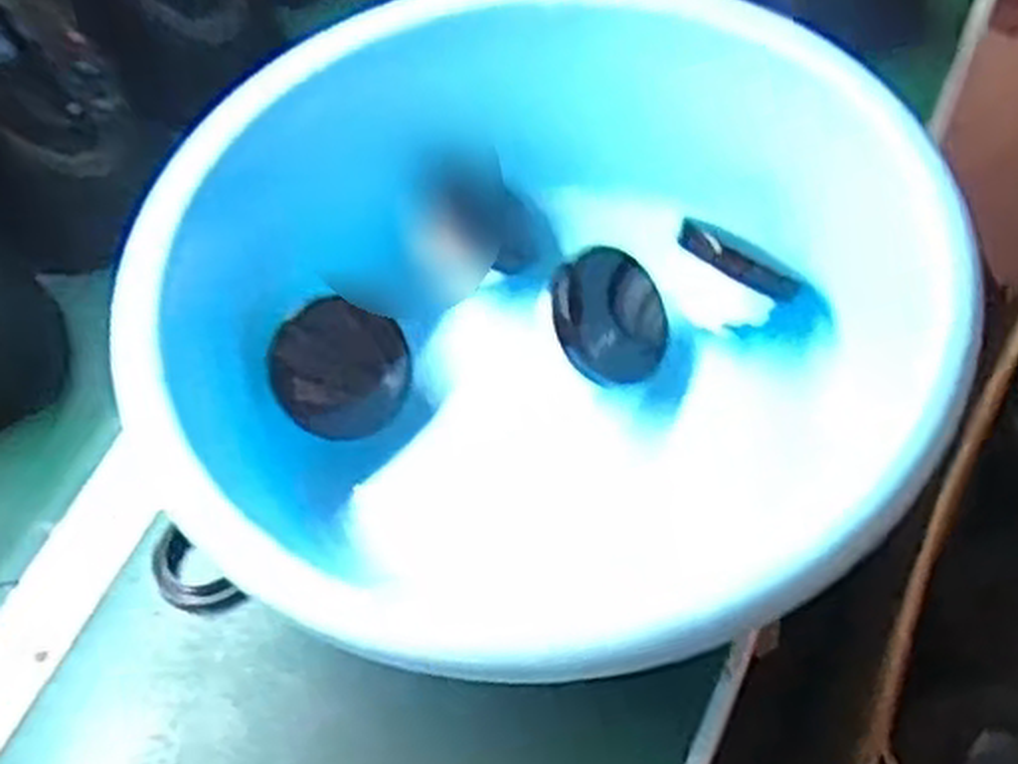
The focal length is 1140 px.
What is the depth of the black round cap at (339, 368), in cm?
62.1
